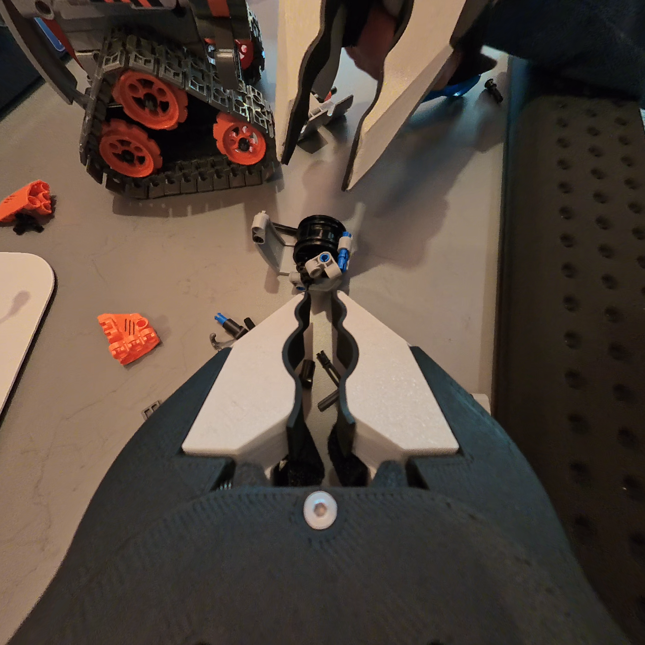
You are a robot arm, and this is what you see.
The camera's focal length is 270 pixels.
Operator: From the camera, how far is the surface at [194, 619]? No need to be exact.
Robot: 4 centimetres.
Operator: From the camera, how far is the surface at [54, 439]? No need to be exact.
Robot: 15 centimetres.
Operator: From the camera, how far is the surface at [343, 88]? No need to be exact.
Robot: 25 centimetres.
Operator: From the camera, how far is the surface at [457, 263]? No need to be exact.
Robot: 19 centimetres.
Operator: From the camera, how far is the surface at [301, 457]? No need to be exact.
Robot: 14 centimetres.
